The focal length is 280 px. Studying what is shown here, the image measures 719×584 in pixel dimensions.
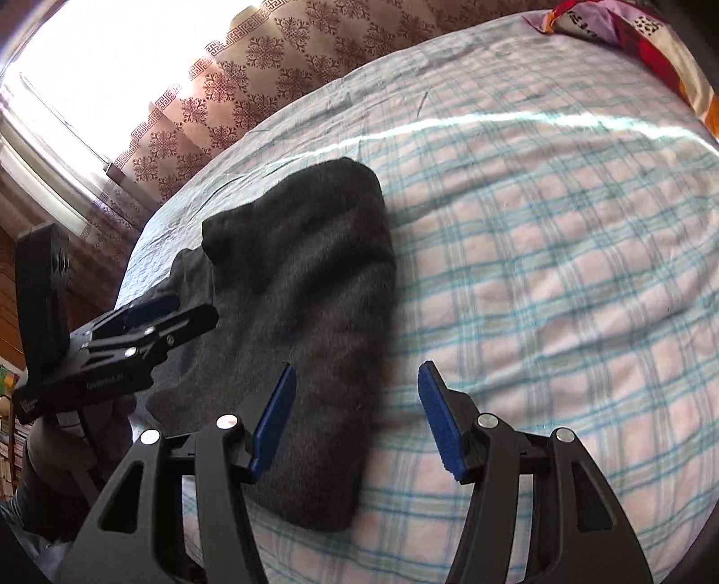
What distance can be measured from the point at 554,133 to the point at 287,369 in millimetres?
266

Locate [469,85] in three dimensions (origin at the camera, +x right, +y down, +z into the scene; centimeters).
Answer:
(14.0, -26.5, 24.9)

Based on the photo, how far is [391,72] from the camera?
0.361m

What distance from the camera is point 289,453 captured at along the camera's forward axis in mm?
137

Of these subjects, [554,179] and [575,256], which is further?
[554,179]

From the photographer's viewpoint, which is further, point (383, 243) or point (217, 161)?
point (217, 161)

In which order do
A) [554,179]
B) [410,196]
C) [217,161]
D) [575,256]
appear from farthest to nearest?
1. [217,161]
2. [410,196]
3. [554,179]
4. [575,256]

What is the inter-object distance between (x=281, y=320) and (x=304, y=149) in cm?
31.3

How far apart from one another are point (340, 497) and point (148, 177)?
1.292 meters

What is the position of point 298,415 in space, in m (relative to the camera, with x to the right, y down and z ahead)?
(-0.035, 0.071, 0.151)

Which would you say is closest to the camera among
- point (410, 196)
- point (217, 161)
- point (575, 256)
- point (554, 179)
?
point (575, 256)

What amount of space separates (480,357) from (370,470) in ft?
0.286

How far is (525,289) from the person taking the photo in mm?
138

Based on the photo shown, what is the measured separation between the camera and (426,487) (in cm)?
11.5

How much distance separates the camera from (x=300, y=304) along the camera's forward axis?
19.5cm

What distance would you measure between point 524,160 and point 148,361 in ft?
0.957

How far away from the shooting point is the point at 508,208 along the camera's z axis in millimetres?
165

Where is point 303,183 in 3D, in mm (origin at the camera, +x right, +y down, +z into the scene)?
(-45, -95, 214)

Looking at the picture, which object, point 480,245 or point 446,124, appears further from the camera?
point 446,124

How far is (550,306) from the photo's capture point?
12.6cm

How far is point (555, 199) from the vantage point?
0.146 m

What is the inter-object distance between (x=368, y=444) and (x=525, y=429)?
8.6cm

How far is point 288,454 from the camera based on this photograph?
0.136 meters
